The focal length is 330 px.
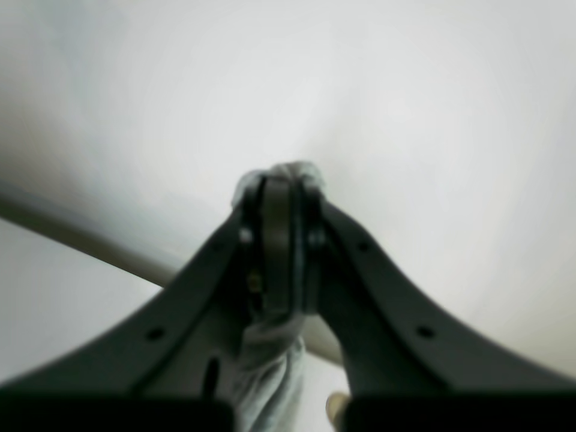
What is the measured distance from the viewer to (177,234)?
1.996 feet

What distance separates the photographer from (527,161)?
0.395 meters

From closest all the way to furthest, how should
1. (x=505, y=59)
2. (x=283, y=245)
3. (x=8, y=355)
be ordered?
(x=283, y=245) → (x=505, y=59) → (x=8, y=355)

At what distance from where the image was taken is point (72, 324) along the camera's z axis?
535 mm

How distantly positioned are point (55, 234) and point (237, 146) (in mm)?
439

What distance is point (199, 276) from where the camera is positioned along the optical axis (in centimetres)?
7.6

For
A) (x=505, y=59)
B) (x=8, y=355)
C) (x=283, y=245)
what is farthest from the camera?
(x=8, y=355)

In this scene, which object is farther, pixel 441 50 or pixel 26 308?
pixel 26 308

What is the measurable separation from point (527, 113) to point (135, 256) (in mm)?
677

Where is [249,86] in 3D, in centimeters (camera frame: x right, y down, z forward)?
(-4.9, -16.8, 42.5)

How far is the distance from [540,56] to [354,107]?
19.7cm

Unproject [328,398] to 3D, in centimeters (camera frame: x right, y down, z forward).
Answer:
(7.3, 32.7, 58.7)

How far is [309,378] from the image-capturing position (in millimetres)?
604

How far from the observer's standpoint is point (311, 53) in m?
0.386

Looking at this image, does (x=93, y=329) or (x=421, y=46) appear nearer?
(x=421, y=46)

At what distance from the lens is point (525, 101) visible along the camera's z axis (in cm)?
36.3

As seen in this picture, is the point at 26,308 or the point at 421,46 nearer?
the point at 421,46

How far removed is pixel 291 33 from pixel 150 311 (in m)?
0.393

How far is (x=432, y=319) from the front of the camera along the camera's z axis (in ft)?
0.202

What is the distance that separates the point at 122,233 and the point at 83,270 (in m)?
0.094

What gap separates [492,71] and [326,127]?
19.3 cm

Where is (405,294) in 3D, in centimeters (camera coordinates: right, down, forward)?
(2.5, 1.6, 6.8)

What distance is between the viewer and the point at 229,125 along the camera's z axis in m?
0.464
